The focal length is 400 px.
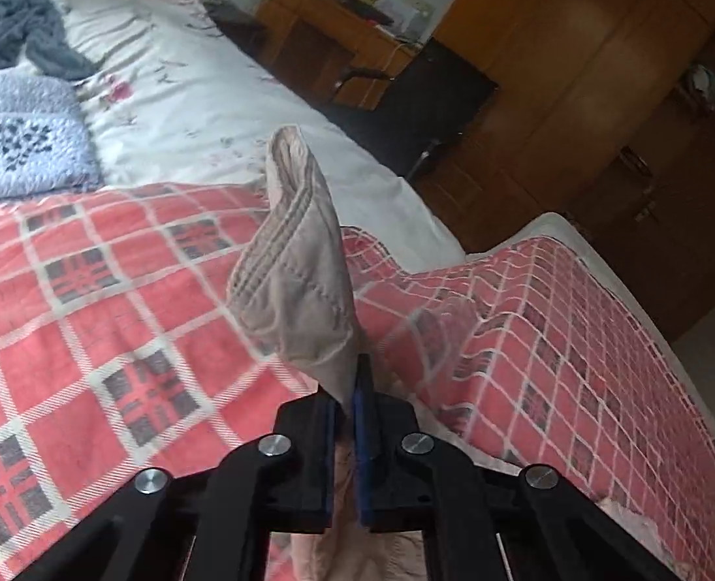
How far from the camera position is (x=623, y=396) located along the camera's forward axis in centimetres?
52.9

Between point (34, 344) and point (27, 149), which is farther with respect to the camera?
point (27, 149)

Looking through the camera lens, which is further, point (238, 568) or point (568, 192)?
point (568, 192)

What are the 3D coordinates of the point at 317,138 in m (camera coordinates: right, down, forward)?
(-0.128, -0.482, 1.203)

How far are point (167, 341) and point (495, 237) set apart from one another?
2049 mm

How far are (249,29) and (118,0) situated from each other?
39.32 inches

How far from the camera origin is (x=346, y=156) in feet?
4.01

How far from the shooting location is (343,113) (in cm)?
162.1

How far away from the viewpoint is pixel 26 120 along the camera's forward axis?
1.909 ft

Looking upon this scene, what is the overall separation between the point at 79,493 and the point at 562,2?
2.26 meters

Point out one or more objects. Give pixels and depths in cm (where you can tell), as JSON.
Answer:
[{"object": "beige quilted sleeve", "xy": [298, 269], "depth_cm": 9.2}, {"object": "crumpled grey garment", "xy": [4, 21]}]

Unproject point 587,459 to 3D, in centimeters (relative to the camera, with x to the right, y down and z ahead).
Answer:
(27.0, 20.3, 38.2)

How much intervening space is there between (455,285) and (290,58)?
2.38m

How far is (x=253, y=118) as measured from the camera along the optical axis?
1130mm

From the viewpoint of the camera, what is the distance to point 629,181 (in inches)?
71.18

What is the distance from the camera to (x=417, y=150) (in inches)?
61.02

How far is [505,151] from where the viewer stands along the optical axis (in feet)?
6.17

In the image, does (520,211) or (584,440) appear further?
(520,211)
